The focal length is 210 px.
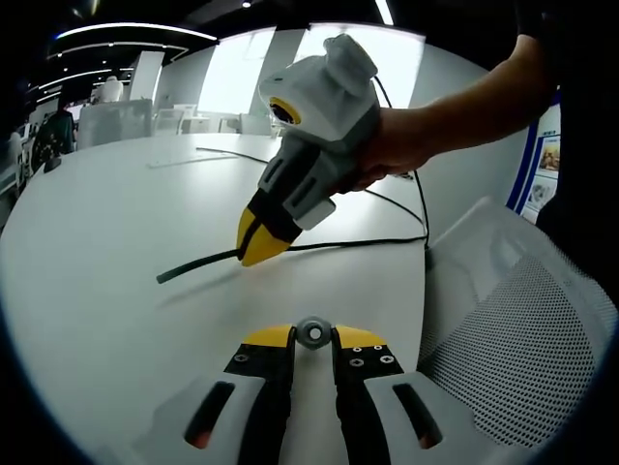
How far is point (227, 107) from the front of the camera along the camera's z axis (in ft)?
10.928

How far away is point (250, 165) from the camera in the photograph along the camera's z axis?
1.766ft

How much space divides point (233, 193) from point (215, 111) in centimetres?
454.6

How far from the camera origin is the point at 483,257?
22.9 cm

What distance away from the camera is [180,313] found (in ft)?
0.408

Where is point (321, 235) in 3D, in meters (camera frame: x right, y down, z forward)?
(0.012, 0.001, 0.292)

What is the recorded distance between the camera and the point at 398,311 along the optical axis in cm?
19.7

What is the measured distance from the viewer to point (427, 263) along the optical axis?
1.163 ft

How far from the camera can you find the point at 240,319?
0.142m

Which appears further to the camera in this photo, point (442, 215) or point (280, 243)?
point (442, 215)

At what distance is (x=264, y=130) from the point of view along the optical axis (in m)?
1.507

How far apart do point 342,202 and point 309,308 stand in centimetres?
32.0

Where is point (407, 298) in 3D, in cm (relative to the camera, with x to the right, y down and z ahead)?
(11.4, 7.7, 21.8)

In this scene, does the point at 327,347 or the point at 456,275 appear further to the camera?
the point at 456,275

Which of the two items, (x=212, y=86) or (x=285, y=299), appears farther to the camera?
(x=212, y=86)

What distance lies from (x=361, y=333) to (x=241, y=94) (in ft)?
14.180

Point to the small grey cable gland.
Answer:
(311, 332)

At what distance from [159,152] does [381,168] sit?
651 mm
